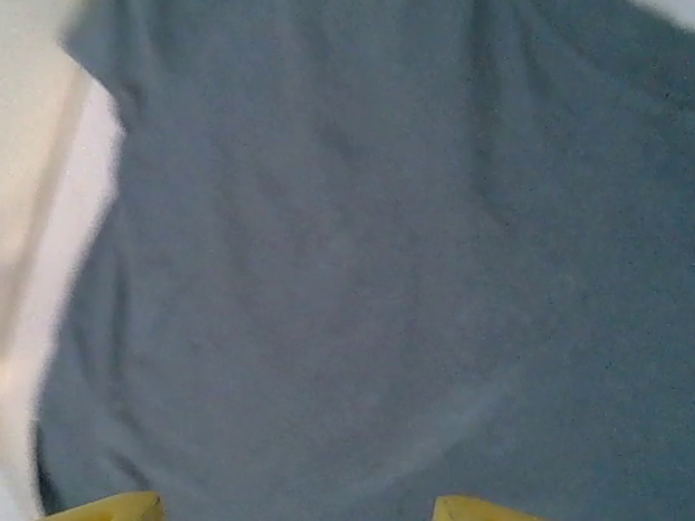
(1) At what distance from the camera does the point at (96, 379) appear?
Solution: 509 millimeters
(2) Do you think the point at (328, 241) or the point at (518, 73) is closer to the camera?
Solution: the point at (518, 73)
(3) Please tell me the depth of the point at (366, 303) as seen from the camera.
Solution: 327 millimeters
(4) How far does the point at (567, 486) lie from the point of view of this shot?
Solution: 268 millimeters
